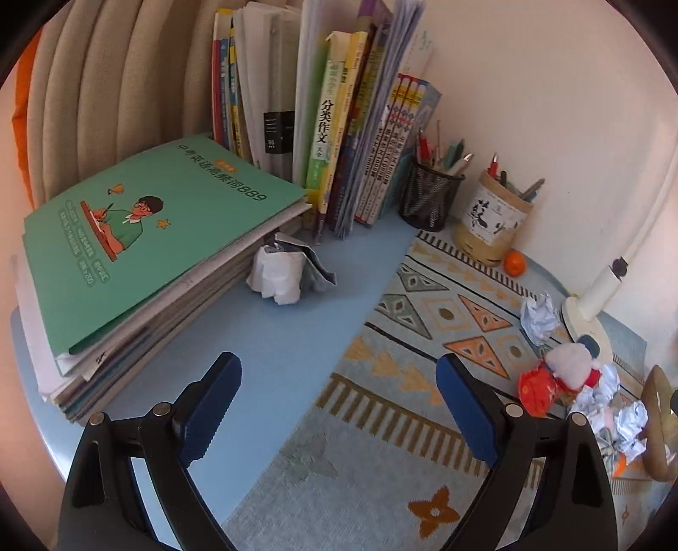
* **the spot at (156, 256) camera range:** 15.3 centimeters
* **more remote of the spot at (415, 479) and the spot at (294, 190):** The spot at (294, 190)
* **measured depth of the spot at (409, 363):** 20.5 centimeters
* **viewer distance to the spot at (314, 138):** 22.2 centimeters
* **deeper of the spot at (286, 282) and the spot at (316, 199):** The spot at (316, 199)
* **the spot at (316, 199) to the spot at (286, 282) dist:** 10.3 centimeters
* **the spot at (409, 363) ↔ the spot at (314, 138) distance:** 22.2 centimeters
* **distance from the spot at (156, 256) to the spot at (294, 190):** 15.1 centimeters
